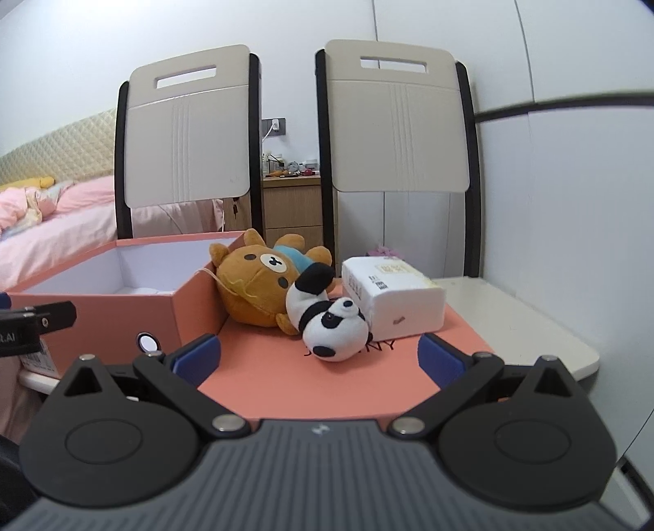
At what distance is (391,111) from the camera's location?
54.4 cm

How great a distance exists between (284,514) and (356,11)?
5.801 feet

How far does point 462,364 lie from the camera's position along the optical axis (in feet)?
0.29

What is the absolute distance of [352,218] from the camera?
4.936 feet

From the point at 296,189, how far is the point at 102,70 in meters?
1.43

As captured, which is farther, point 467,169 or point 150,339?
point 467,169

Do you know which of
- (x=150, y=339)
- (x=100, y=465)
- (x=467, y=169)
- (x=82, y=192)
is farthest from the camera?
(x=82, y=192)

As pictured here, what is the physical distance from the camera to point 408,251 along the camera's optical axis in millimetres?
1172

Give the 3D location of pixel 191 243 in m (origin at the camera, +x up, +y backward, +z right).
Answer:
(0.039, -0.553, -0.242)

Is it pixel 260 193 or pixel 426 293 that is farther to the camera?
pixel 260 193

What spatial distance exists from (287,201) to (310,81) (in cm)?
71.8

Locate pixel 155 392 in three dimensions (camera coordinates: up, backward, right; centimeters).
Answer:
(-3.5, -6.9, -4.4)

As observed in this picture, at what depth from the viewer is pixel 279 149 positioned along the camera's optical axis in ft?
4.50

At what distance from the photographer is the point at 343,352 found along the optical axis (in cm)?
26.3

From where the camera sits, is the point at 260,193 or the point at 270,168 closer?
the point at 260,193

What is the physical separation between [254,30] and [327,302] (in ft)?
5.02

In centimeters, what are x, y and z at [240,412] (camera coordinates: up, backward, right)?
(-11.7, -21.6, -6.1)

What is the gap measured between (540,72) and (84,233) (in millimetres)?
894

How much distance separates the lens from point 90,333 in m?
0.24

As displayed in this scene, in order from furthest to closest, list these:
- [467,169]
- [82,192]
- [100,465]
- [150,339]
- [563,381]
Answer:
[82,192] > [467,169] > [150,339] > [563,381] > [100,465]

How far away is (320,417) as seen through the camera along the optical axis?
0.21 meters

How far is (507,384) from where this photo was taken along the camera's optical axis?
0.243ft

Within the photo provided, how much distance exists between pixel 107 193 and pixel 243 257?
93.7cm
